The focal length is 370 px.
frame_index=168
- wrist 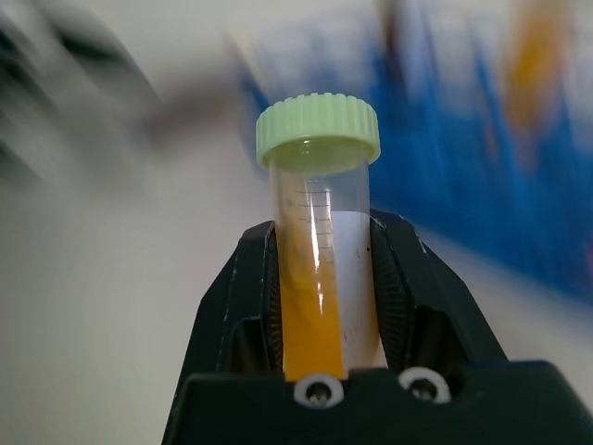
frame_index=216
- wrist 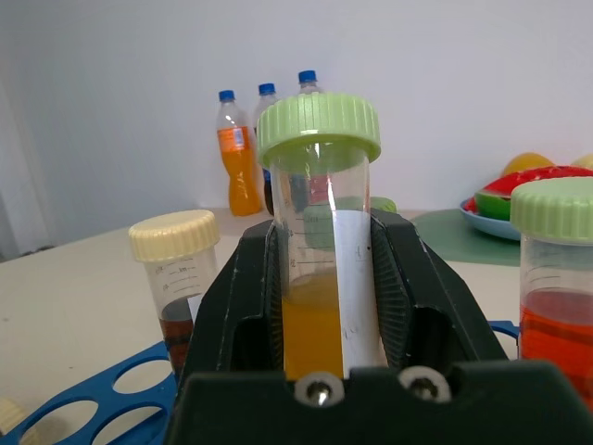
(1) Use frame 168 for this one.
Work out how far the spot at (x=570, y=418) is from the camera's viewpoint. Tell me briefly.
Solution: Looking through the camera, the spot at (x=570, y=418) is about 4.9 cm away.
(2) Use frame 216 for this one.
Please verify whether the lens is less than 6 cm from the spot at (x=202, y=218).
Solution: no
